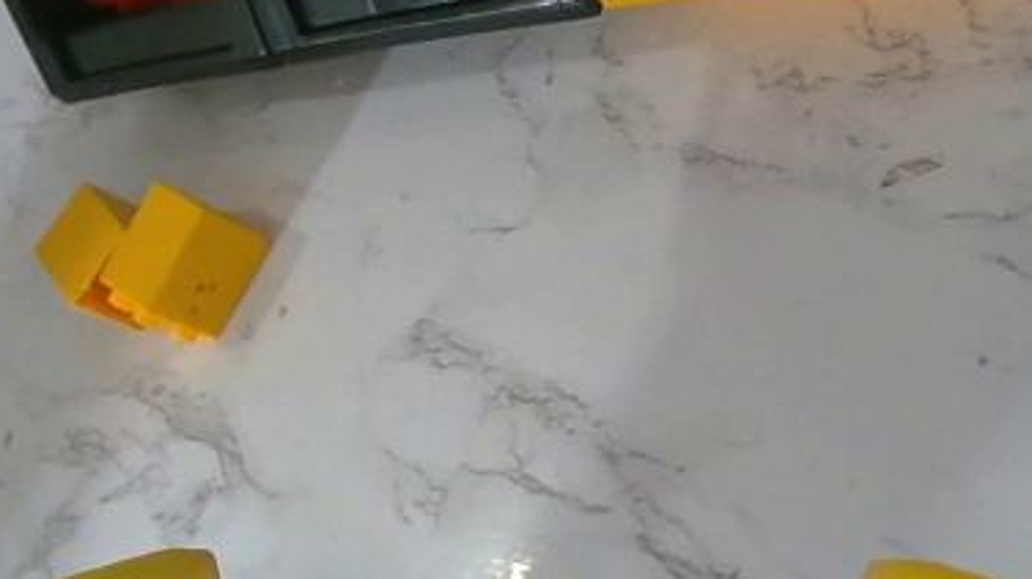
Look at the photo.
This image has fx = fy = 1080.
At a 0.09 meters opening, is the square yellow brick at 185,267 narrow enough for the gripper fingers? Yes or no? Yes
Right or left: which way would the square yellow brick at 185,267 need to move to be horizontally centred in the frame? Right
